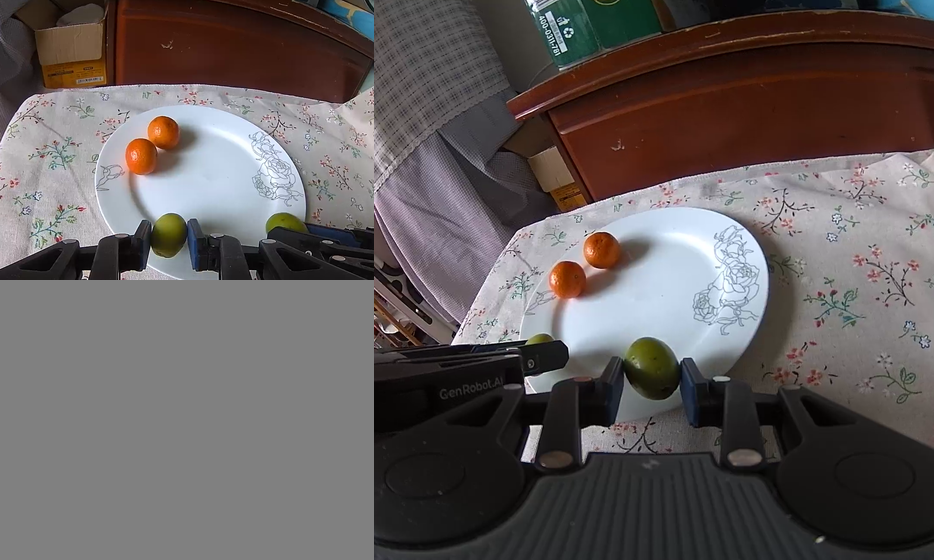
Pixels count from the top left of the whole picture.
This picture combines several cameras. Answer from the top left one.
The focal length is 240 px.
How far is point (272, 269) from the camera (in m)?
0.075
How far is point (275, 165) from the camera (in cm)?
24.6
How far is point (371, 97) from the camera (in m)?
0.299
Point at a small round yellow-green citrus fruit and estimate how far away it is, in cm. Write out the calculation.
Pixel: (168, 235)
Opposite edges: (164, 257), (174, 213)
Size in the image = sqrt((174 - 164)^2 + (257 - 213)^2) = 45 px
Physical size ≈ 2.9 cm
Distance = focal length * physical size / size in the image = 240 * 2.9 / 45 = 15.5 cm
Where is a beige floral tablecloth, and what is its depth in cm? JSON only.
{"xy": [43, 152], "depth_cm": 22.6}
